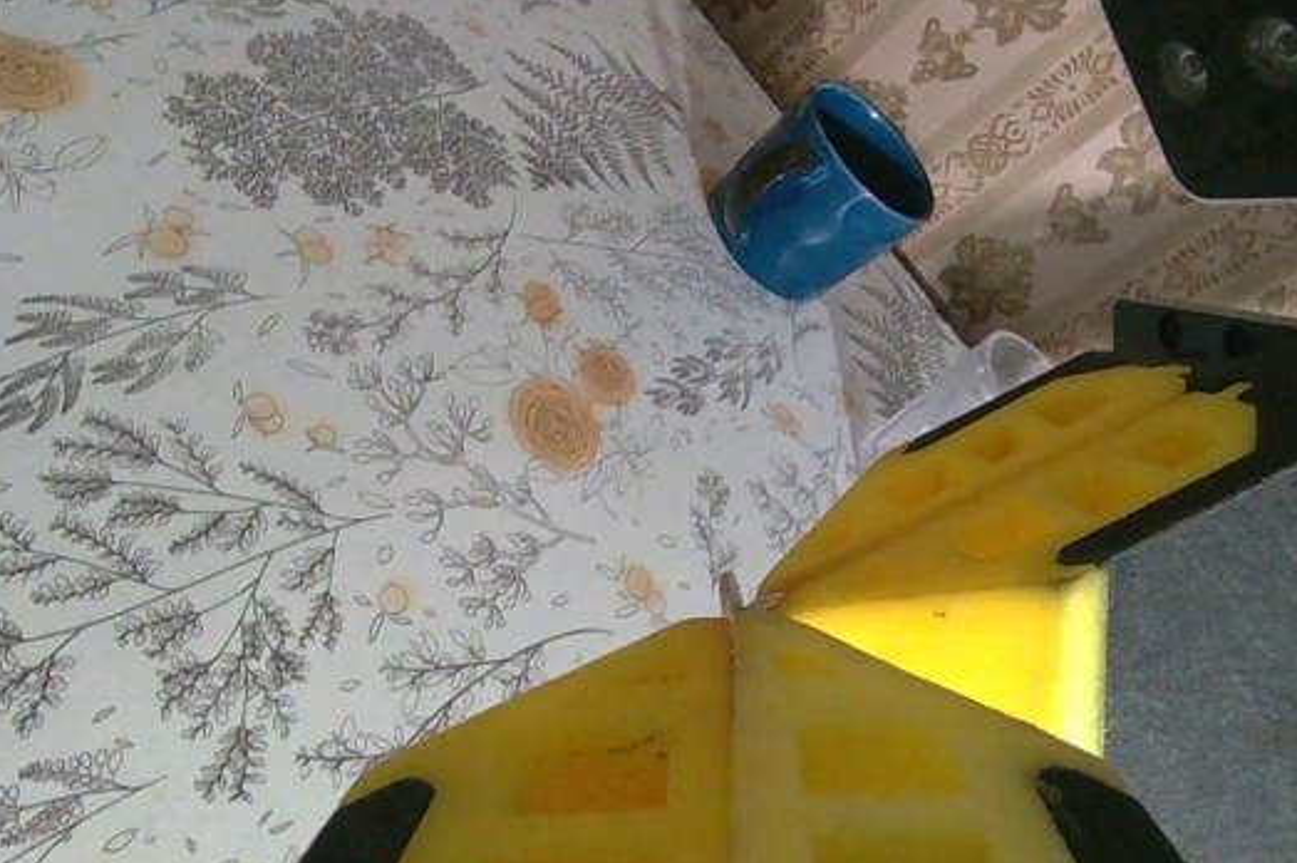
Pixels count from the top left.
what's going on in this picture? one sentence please a yellow and black gripper is reaching over a white tablecloth printed with grey plants and orange flowers, with a blue mug and a clear plastic-looking cup near the table's edge.
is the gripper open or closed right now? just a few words open, with nothing held
How wide is the cup at column 819, row 192, for grasping purposes? (in centimetres) 11.3 centimetres
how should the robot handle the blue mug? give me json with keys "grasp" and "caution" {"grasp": "close the fingers gently around the sides of the mug and keep it upright", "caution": "it's near the table edge and might hold liquid, so don't push or tip it"}
